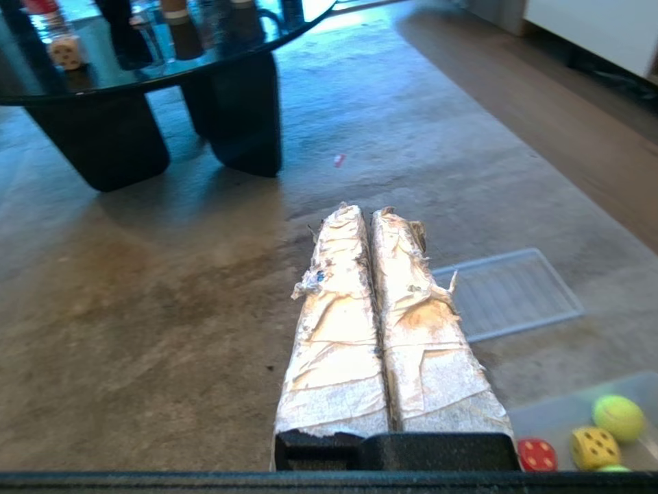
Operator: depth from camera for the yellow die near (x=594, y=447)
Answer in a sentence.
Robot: It's roughly 63.1 cm from the lens.
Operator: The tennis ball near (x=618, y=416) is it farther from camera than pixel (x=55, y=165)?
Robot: no
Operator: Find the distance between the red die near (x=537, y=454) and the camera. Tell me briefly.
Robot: 63.3 cm.
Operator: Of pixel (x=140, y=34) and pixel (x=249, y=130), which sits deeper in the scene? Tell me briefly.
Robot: Pixel (x=249, y=130).
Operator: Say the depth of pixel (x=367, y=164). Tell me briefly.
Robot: 127.9 cm or so.
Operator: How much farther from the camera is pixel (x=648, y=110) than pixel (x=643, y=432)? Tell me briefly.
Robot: 67.5 cm, approximately.
